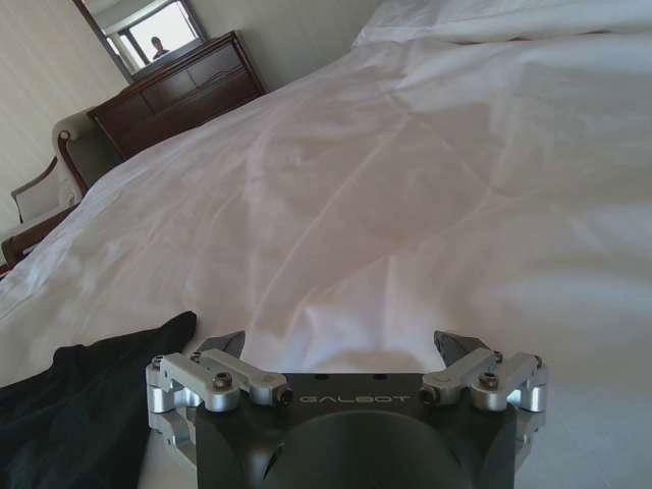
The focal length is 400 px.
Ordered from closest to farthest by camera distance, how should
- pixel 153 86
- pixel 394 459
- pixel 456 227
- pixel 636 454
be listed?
pixel 394 459, pixel 636 454, pixel 456 227, pixel 153 86

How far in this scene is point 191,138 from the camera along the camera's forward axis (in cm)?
119.9

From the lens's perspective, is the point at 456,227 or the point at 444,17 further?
the point at 444,17

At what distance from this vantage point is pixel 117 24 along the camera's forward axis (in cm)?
286.7

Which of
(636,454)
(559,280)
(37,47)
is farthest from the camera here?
(37,47)

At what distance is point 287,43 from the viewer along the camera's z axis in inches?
120.92

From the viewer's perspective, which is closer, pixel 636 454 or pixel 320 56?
pixel 636 454

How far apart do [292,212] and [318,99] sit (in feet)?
1.378

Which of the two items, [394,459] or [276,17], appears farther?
[276,17]

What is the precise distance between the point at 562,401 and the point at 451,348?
5.1cm

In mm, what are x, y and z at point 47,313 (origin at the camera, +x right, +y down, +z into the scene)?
(-368, 88, 531)

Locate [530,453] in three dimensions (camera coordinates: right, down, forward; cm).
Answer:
(8.4, 8.4, 16.0)

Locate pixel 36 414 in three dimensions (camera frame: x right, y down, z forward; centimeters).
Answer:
(-23.9, 13.9, 33.1)

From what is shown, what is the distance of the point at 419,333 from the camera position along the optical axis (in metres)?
0.228

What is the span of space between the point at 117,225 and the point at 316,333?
0.613 metres

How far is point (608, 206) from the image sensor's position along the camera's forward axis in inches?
8.58

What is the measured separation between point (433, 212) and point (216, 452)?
0.938 feet

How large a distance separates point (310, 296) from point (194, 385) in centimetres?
19.0

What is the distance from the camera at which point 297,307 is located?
12.49 inches

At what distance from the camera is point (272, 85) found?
319.5 centimetres

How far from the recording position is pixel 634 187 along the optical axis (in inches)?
8.88

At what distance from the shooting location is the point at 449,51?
606mm

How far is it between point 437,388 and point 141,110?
3.091m
